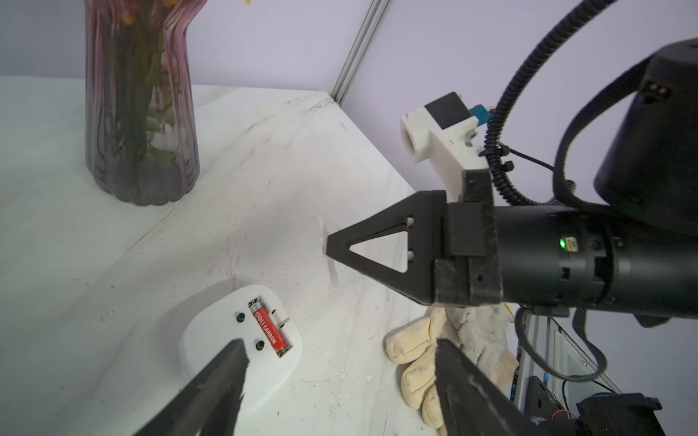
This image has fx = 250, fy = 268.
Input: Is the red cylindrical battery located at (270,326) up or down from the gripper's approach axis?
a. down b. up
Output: a
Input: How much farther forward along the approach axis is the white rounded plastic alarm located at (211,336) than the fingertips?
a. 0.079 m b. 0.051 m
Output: a
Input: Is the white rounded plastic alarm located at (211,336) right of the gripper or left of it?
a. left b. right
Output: a
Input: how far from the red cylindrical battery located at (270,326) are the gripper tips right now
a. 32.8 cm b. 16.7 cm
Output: b
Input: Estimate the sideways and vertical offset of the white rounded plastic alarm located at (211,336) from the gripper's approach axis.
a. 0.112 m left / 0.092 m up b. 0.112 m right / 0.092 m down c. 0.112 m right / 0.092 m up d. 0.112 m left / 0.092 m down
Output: d
